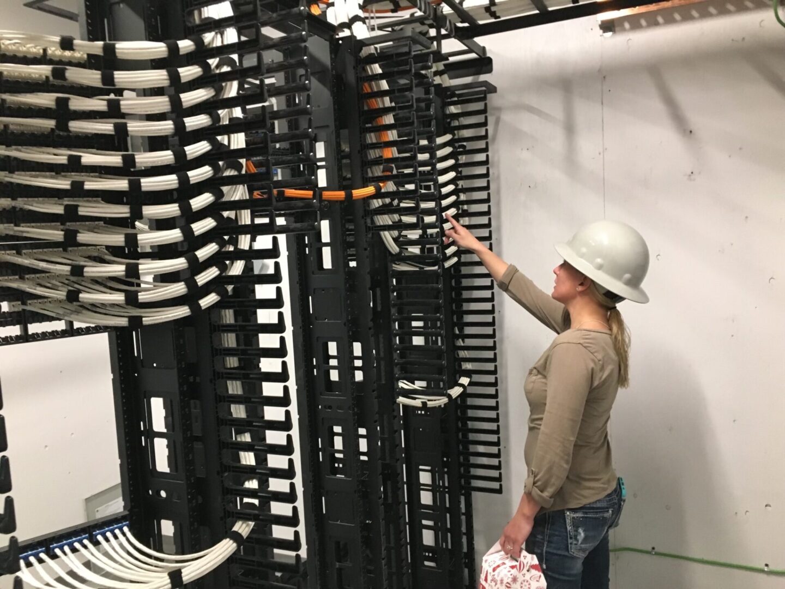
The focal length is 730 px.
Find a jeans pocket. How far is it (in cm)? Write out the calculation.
Location: (586, 529)
Endpoints: (570, 553), (608, 509)
Span in pixels = sqrt((608 - 570)^2 + (553 - 509)^2) = 58 px
True span: about 16.4 cm
Depth = focal length * true span / span in pixels = 730 * 16.4 / 58 = 206.4 cm
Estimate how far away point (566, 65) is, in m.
2.823
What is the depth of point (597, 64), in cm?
277.1
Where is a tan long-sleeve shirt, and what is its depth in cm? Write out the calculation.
Location: (567, 406)
Endpoints: (515, 267), (579, 505)
Span in pixels = sqrt((579 - 515)^2 + (505 - 267)^2) = 246 px
True span: about 66.9 cm
Depth = focal length * true span / span in pixels = 730 * 66.9 / 246 = 198.5 cm
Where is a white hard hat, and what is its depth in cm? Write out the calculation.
Location: (610, 258)
Endpoints: (574, 234), (647, 294)
Span in pixels = sqrt((647 - 574)^2 + (294 - 234)^2) = 94 px
True span: about 27.1 cm
Depth = focal length * true span / span in pixels = 730 * 27.1 / 94 = 210.5 cm
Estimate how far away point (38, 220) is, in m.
1.487
